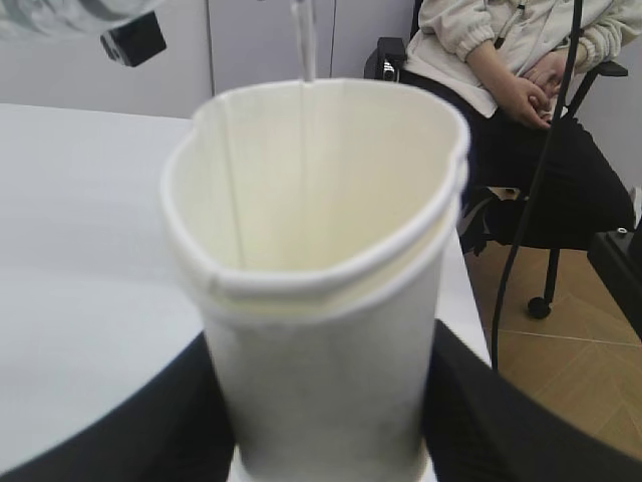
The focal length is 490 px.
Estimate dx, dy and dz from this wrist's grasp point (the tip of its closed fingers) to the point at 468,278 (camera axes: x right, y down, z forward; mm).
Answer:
(106, 8, 244)

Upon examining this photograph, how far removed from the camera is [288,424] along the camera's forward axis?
0.09 m

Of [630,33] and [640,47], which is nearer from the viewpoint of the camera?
[630,33]

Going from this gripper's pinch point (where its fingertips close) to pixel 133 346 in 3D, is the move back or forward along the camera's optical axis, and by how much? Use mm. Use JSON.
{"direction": "forward", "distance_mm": 180}

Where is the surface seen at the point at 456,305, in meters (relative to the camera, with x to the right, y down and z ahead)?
(0.093, 0.056, 0.340)

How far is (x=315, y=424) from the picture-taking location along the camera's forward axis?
86 millimetres

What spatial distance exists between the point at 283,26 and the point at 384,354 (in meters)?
1.53

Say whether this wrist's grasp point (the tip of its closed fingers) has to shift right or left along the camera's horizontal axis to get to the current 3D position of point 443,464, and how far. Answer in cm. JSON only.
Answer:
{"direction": "right", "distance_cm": 2.2}

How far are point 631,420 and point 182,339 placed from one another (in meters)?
1.14

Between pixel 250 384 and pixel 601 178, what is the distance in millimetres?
1163

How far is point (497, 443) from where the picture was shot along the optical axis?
69 millimetres

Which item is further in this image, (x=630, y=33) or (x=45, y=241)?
(x=630, y=33)

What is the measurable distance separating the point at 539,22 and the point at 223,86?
90.5 cm

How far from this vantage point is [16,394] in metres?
0.27

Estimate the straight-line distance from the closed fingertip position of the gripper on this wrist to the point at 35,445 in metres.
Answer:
0.20

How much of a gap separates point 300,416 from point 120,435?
2.9 cm

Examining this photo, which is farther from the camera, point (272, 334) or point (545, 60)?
point (545, 60)

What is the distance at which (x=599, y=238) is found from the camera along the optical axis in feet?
1.17

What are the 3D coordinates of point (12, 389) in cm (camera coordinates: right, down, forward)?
(-16.6, 8.8, 26.8)

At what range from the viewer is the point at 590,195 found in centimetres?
106.5

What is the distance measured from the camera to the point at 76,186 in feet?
1.52

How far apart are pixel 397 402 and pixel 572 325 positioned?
1409 millimetres

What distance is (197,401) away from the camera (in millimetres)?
87

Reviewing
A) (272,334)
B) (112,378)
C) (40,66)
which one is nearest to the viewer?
(272,334)

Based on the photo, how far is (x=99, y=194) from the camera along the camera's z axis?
1.487 ft

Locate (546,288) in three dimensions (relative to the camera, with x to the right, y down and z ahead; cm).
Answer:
(62.4, 17.7, 137.9)

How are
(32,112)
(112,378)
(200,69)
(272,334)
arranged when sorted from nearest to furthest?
(272,334)
(112,378)
(32,112)
(200,69)
